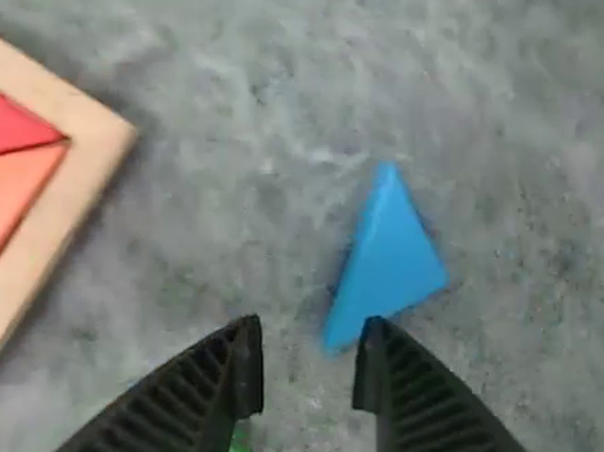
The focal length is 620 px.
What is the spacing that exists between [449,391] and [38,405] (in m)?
0.102

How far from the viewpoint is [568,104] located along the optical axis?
160mm

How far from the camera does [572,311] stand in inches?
6.42

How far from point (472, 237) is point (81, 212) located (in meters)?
0.095

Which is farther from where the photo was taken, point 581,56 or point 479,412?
point 581,56

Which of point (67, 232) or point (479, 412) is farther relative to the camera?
point (67, 232)

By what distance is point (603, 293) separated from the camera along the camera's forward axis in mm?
163

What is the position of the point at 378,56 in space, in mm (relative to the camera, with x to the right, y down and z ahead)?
(19, -42, 154)

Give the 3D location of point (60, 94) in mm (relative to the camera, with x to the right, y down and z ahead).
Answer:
(-53, -29, 140)

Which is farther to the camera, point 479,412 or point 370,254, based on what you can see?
point 370,254

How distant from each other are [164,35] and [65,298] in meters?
0.067

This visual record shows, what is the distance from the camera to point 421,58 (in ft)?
0.510

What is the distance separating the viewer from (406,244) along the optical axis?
0.150 meters

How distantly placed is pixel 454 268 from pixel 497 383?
33 millimetres

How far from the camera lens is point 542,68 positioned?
0.521ft

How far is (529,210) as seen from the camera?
160mm

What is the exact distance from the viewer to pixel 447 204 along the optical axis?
15.8 cm

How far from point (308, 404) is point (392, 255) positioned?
4.5cm

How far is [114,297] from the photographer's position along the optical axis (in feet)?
0.500

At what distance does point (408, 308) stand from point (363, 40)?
68 millimetres

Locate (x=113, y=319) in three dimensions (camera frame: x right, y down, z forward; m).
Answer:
(-0.046, 0.023, 0.153)
